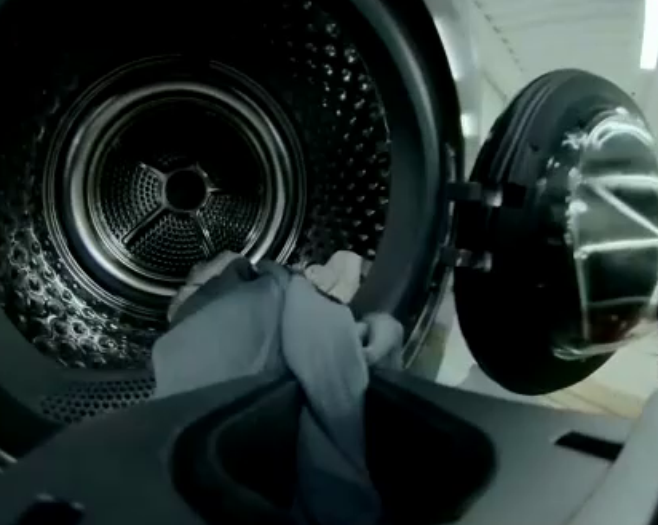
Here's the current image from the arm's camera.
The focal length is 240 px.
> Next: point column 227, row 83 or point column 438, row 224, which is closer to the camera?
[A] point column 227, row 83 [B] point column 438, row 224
B
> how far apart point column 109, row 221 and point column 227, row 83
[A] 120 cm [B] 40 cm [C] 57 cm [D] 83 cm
B
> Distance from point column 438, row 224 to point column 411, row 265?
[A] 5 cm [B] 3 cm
A
